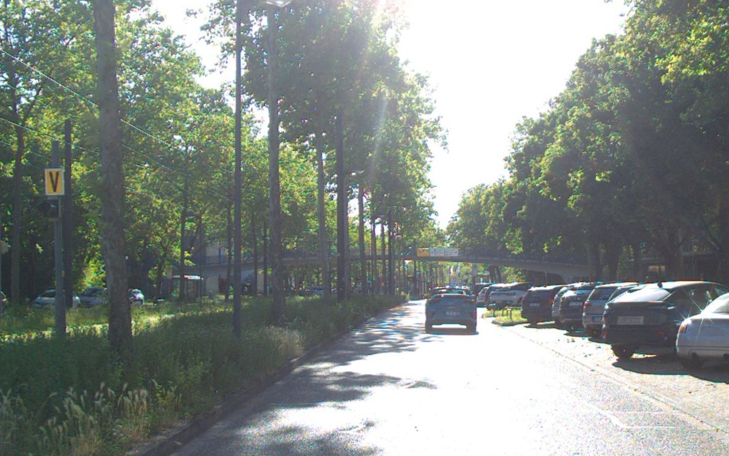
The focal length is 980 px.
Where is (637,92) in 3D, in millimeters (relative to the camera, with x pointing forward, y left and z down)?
(31567, -8918, -4201)

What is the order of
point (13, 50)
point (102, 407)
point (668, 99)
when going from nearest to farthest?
1. point (102, 407)
2. point (668, 99)
3. point (13, 50)

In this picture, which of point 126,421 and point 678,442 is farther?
point 678,442

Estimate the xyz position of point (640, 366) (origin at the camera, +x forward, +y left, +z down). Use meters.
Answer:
(18.42, -5.30, 2.53)

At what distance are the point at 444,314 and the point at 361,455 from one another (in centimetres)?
2373

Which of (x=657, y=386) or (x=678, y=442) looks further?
(x=657, y=386)

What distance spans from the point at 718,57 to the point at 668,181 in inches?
265

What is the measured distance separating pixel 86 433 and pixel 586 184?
44.4 m

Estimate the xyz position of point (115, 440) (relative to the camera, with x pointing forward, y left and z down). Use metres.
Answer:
(8.10, 2.02, 1.66)

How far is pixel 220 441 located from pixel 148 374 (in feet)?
3.31

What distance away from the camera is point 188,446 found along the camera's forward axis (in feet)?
30.5

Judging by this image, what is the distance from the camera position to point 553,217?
58.6 meters

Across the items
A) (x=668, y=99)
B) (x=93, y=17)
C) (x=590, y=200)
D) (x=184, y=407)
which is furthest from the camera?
(x=590, y=200)

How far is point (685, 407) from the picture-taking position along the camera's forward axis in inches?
485

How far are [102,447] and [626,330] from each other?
1352cm

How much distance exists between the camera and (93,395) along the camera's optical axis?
907cm

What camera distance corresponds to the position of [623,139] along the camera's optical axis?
32.0 m

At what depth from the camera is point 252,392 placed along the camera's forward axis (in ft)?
42.7

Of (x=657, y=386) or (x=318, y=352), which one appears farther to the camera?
(x=318, y=352)

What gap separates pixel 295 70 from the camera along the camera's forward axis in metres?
35.7

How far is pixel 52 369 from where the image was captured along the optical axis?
10539mm

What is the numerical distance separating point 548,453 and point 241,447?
2.92 meters

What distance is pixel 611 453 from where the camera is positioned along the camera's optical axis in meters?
8.89
